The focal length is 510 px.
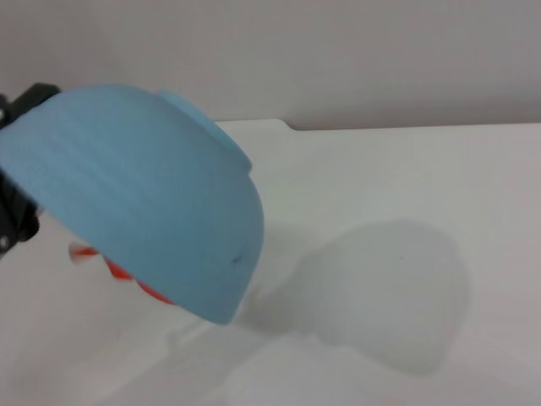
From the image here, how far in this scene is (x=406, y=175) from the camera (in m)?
0.444

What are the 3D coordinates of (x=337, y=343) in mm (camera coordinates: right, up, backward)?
(43, -98, -359)

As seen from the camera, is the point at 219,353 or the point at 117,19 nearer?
the point at 219,353

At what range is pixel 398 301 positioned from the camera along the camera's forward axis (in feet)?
1.173

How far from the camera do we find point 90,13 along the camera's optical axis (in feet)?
2.236

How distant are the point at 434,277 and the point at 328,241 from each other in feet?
0.339

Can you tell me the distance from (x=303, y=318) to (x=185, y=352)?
0.362 ft

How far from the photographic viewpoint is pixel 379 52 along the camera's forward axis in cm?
47.8

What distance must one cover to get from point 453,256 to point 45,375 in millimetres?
412

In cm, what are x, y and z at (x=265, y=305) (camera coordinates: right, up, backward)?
(-0.9, -8.3, -41.9)

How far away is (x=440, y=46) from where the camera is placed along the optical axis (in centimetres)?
44.2

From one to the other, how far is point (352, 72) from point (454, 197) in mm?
181

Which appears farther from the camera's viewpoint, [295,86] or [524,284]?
[295,86]

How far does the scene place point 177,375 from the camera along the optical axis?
1.367 feet

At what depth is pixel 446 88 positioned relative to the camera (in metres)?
0.472

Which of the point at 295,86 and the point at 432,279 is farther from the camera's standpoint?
the point at 295,86

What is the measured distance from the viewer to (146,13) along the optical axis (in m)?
0.622
